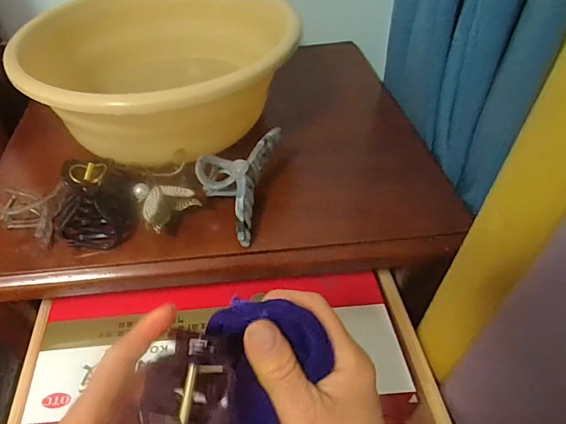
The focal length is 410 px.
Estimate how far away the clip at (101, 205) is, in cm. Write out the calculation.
Opposite edges: (94, 160), (95, 250)
True span ≈ 8.3 cm
Span in pixels = √((95 - 94)² + (250 - 160)²) = 90 px
Distance from the camera = focal length · true span / span in pixels = 410 · 8.3 / 90 = 37.8 cm
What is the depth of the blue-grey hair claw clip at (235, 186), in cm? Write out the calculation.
Opposite edges: (276, 127), (244, 248)
True span ≈ 12.0 cm
Span in pixels = √((276 - 244)² + (248 - 127)²) = 125 px
Distance from the camera = focal length · true span / span in pixels = 410 · 12.0 / 125 = 39.4 cm
